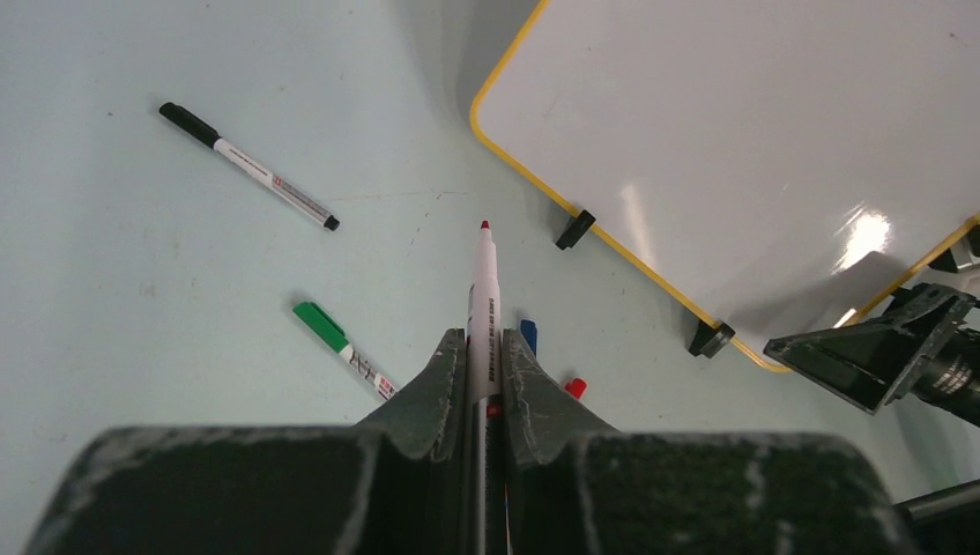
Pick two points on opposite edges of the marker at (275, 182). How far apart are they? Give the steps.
Real size ≈ 14.3 cm
Endpoints: (163, 104), (337, 226)
Size in pixels = √((337 - 163)² + (226 - 104)²) = 213 px
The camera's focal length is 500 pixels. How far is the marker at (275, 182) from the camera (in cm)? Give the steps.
Distance from the camera = focal length × real size / size in pixels = 500 × 14.3 / 213 = 33.6 cm
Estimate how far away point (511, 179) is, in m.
0.426
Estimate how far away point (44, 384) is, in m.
0.280
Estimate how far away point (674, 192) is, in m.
0.402
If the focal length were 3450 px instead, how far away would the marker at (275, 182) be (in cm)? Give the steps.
Distance from the camera = focal length × real size / size in pixels = 3450 × 14.3 / 213 = 231.6 cm
